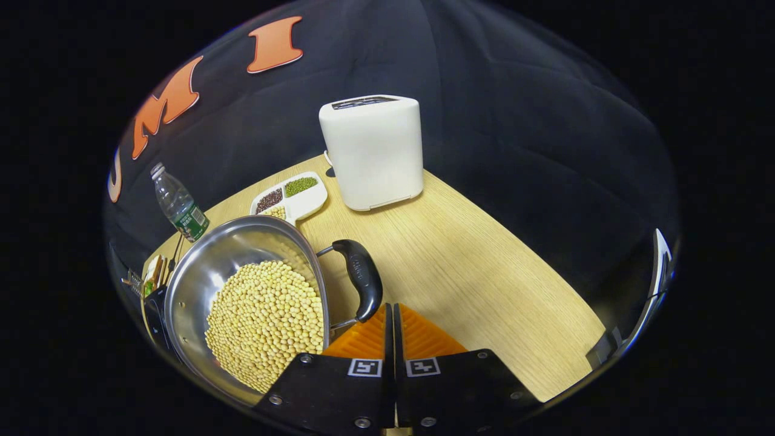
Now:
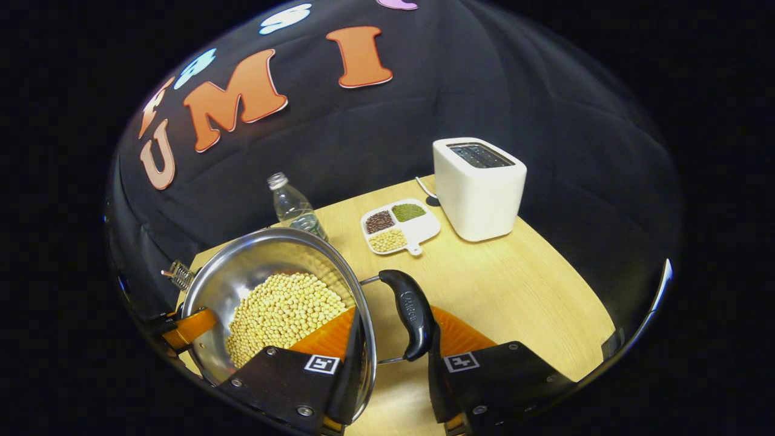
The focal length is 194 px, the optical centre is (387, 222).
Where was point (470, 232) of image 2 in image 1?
[353, 199]
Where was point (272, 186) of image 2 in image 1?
[152, 177]
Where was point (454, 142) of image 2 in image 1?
[347, 101]
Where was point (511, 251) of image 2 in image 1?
[418, 221]
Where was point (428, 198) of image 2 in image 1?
[329, 170]
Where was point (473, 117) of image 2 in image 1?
[392, 83]
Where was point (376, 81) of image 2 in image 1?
[284, 61]
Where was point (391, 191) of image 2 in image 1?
[295, 168]
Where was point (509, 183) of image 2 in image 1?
[388, 122]
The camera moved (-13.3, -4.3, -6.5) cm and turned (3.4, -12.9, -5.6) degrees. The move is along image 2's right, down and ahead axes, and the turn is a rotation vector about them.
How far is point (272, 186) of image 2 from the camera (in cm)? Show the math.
In image 1: (152, 177)
Lens distortion: too large to triangulate
Estimated depth ≈ 25.0 cm
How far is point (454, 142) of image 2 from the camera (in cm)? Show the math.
In image 1: (347, 101)
Lens distortion: too large to triangulate
Estimated depth ≈ 38.0 cm
